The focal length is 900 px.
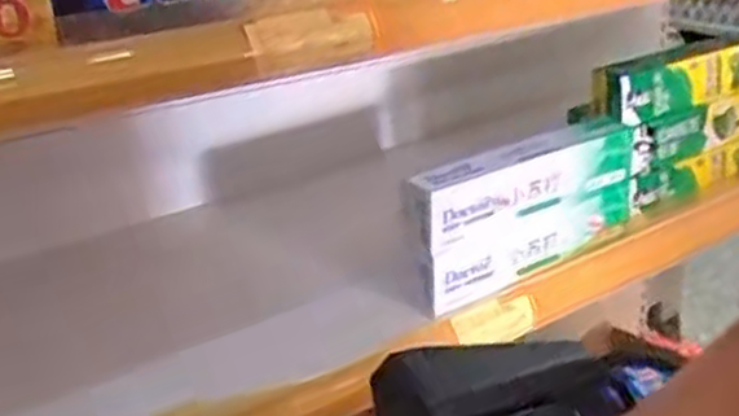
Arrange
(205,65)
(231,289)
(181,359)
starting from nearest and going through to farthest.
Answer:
1. (205,65)
2. (181,359)
3. (231,289)

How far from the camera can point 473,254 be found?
754mm

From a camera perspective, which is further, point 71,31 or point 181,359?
point 181,359

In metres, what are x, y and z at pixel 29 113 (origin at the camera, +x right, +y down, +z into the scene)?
(-0.185, -0.051, 0.482)

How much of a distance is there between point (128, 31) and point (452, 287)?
14.00 inches

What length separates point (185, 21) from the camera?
0.539 m

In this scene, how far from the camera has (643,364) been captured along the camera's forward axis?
0.989 m

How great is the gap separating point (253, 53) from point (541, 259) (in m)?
0.364

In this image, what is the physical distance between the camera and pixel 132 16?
0.518m

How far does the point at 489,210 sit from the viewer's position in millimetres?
747

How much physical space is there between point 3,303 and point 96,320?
9.7 centimetres

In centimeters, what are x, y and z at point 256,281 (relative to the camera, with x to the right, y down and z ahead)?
(-12.7, 8.2, 102.1)

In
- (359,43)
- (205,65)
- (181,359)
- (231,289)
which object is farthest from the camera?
(231,289)

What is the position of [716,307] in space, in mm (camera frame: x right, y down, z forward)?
(768, 218, 2048)

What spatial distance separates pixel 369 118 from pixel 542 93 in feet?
0.927

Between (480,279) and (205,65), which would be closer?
(205,65)

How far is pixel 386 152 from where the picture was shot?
110.7cm

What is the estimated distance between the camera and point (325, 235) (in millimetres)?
1059

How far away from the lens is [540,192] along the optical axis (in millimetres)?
776

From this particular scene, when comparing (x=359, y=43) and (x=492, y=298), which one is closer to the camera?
(x=359, y=43)

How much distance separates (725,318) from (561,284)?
4.648 feet

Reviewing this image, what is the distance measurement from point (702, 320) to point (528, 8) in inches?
58.80

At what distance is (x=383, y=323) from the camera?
76.0cm
